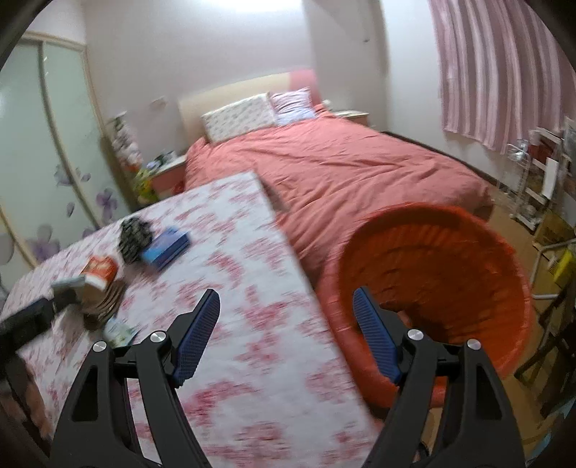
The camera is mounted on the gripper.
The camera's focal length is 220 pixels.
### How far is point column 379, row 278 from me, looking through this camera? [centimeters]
~35.5 cm

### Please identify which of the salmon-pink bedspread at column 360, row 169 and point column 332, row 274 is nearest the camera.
point column 332, row 274

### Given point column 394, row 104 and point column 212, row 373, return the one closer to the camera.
point column 212, row 373

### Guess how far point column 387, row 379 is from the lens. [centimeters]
~13.3 cm

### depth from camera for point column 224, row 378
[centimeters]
~15.1 cm

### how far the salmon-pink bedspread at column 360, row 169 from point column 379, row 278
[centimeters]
~75.6 cm

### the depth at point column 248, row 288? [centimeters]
~22.5 cm

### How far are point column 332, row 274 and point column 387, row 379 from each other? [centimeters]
~12.3 cm

